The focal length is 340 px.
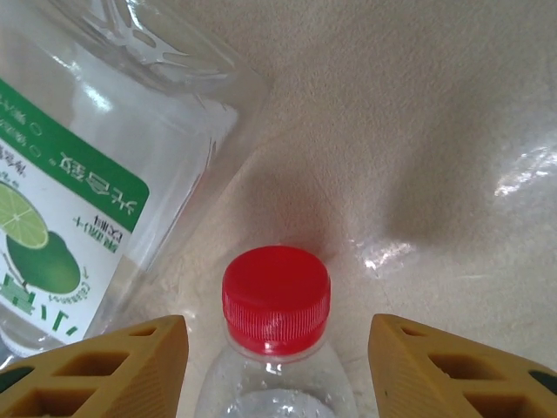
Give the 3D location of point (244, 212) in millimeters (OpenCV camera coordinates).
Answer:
(-11, 2, 119)

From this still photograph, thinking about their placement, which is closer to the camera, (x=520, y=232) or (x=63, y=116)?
(x=63, y=116)

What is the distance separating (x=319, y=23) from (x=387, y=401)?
9.1cm

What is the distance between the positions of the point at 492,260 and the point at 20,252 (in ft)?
0.45

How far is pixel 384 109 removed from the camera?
0.282ft

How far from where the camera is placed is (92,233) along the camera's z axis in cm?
8.5

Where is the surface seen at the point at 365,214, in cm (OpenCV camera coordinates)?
(2.7, 0.2, 10.3)

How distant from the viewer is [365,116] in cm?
8.8

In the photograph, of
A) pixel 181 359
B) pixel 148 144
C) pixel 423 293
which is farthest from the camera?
pixel 423 293

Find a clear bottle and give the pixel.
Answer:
[278, 393]

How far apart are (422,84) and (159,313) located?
15.5 centimetres

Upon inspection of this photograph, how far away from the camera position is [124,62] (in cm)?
6.5

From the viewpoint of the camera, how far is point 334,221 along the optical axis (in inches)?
4.26

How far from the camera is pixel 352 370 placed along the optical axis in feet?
0.47

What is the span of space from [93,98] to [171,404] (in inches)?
2.80

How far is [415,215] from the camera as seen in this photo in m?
0.10

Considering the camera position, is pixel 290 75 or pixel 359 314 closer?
pixel 290 75

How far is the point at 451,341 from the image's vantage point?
0.07 metres
